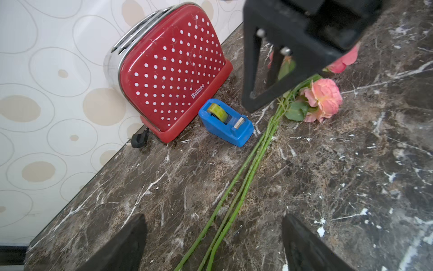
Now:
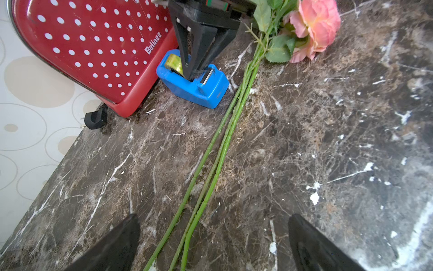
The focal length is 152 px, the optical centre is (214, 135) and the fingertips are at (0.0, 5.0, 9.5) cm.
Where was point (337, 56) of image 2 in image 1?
[340, 122]
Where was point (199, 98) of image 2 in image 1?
[230, 137]
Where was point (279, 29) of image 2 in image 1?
[296, 96]
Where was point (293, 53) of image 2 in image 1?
[306, 115]
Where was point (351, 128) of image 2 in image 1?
[351, 179]
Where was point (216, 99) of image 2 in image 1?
[243, 140]
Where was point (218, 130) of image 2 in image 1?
[244, 164]
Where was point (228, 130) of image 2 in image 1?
[252, 166]
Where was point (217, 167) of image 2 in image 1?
[241, 195]
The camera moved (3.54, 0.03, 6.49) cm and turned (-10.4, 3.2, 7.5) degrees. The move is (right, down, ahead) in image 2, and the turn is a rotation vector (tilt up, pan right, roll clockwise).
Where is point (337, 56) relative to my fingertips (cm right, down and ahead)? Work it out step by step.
Match in image 1: (340, 122)
Lens distortion: small, but non-square pixels can throw off triangulation
Depth ≈ 19.2 cm
Right of the camera ≈ 15.6 cm
Down from the camera ≈ -9.4 cm
From the fingertips = (right, down, depth) − fingertips = (15.6, -9.4, 19.2) − (0.0, 5.0, 9.5) = (15.6, -14.4, 9.7) cm
Is that point where the fingertips would close? no
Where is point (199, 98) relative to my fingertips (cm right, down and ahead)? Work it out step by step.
Match in image 1: (230, 137)
Lens distortion: small
With the camera's turn undone = (230, 137) rotated by (10.4, -3.2, -7.5) degrees = (220, 108)
Shift in x = 220 − 199 = 21 px
Pixels from centre = 220 − 214 = 6 px
Depth = (focal length × move right − pixels from centre × move ahead) ÷ shift = (152 × 3.54 − 6 × 6.49) ÷ 21 = (538.08 − 38.94) ÷ 21 = 499.14 ÷ 21 = 23.8 cm
Right of the camera ≈ -2.4 cm
Down from the camera ≈ -5.4 cm
From the fingertips = (right, down, depth) − fingertips = (-2.4, -5.4, 23.8) − (0.0, 5.0, 9.5) = (-2.4, -10.4, 14.3) cm
Is that point where the fingertips would close? no
